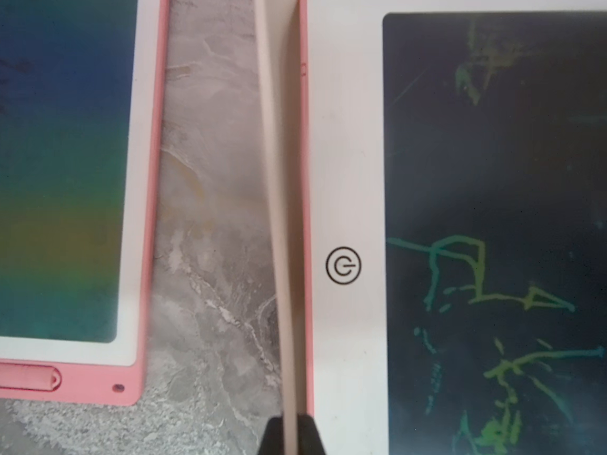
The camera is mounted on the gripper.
| the tablet at column 554, row 135 left-right relation to gripper | right |
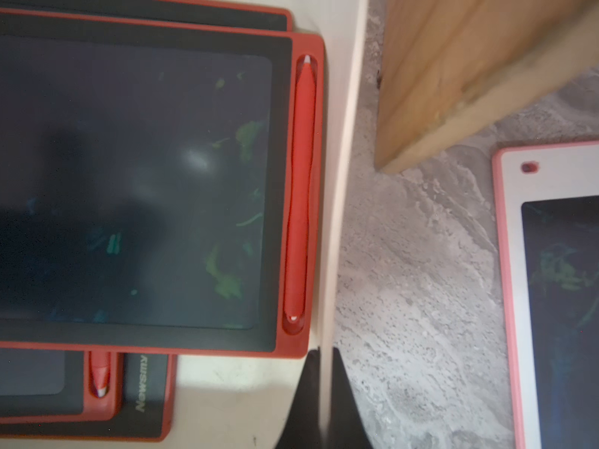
| the writing tablet at column 126, row 128 left-right relation to gripper | left |
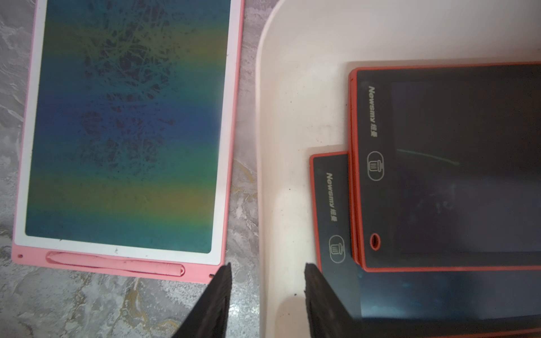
| the tablet at column 446, row 142 left-right relation to gripper | right |
